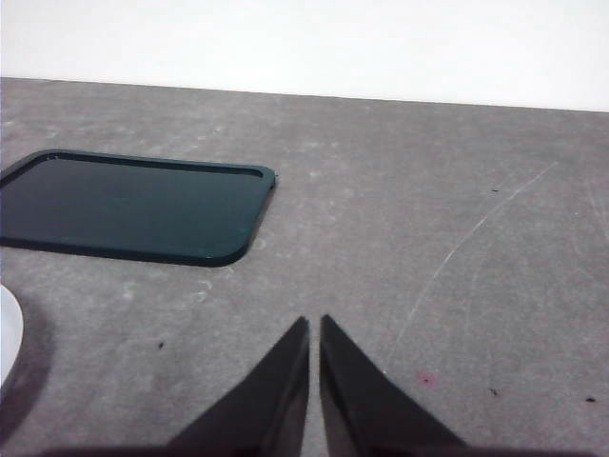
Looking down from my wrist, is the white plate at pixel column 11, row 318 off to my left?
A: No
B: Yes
B
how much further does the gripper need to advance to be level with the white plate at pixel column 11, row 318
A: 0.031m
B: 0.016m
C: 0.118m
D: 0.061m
C
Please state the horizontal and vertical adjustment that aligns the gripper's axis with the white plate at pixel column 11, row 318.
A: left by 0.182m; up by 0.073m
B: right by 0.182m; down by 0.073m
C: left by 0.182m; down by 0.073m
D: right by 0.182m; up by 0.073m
C
